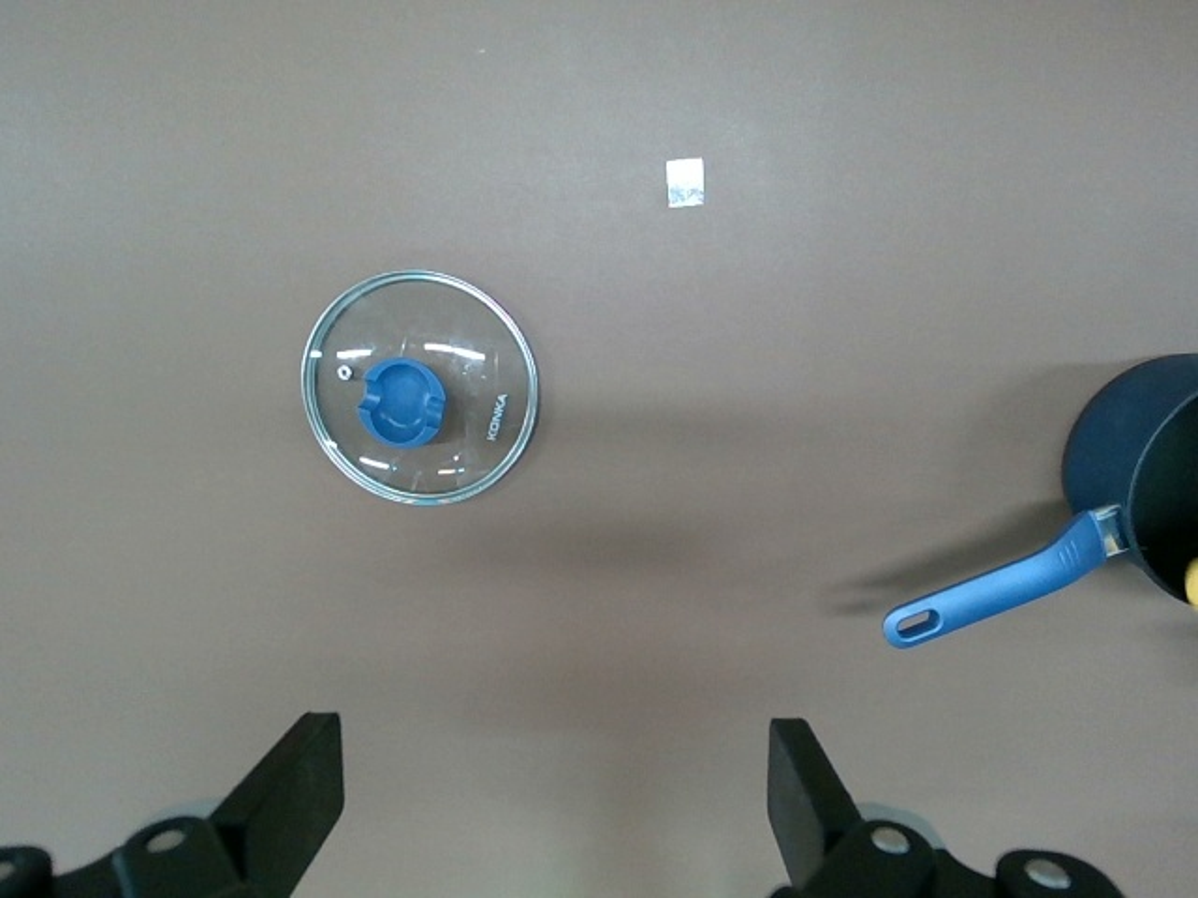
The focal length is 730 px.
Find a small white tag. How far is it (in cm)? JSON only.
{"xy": [687, 182], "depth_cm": 49.4}
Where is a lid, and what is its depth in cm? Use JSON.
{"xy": [422, 414], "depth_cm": 49.6}
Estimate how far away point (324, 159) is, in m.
0.492
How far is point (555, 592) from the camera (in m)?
0.574
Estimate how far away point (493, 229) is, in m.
0.503
